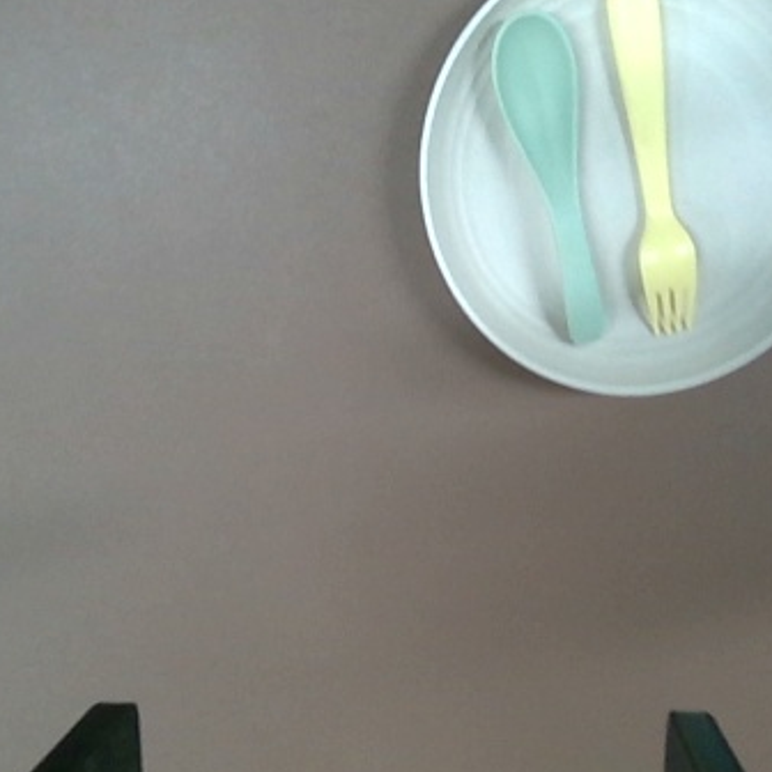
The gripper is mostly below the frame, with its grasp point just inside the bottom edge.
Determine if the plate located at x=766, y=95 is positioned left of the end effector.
no
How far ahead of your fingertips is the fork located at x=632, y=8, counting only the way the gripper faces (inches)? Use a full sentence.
To be level with the fork located at x=632, y=8, the gripper must still advance 9.3 in.
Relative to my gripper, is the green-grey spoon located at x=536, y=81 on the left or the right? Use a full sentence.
Relative to the gripper, the green-grey spoon located at x=536, y=81 is on the right.
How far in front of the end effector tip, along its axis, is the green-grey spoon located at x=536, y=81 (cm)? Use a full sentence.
The fingertips would draw level with the green-grey spoon located at x=536, y=81 after a forward move of 23.8 cm.
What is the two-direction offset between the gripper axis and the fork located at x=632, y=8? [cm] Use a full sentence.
The in-plane displacement from the gripper axis to the fork located at x=632, y=8 amounts to 8.4 cm right and 22.2 cm up.
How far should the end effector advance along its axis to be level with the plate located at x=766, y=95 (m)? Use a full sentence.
Looking down the gripper's axis, the fingertips are behind the plate located at x=766, y=95 by 0.256 m.
